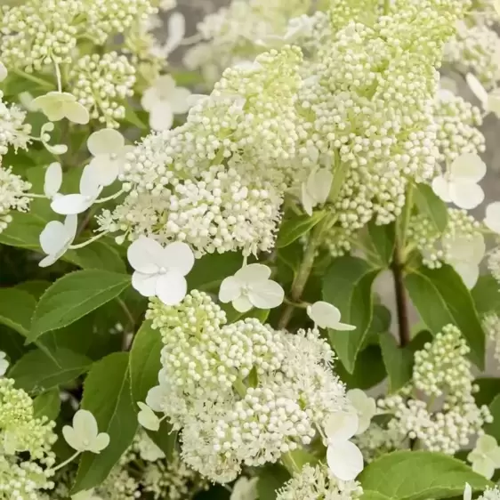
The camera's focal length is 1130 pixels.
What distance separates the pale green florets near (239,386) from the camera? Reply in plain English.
Looking through the camera, the pale green florets near (239,386) is about 0.564 metres away.

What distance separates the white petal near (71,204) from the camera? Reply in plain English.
Looking through the camera, the white petal near (71,204) is about 0.613 metres away.

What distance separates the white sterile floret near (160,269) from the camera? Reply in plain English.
Looking through the camera, the white sterile floret near (160,269) is about 0.568 metres away.

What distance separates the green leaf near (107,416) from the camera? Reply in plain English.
Looking through the camera, the green leaf near (107,416) is about 0.655 metres away.

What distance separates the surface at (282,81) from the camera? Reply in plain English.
Looking through the camera, the surface at (282,81) is about 0.578 metres away.

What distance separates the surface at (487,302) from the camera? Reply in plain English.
Looking through the camera, the surface at (487,302) is about 0.725 metres away.

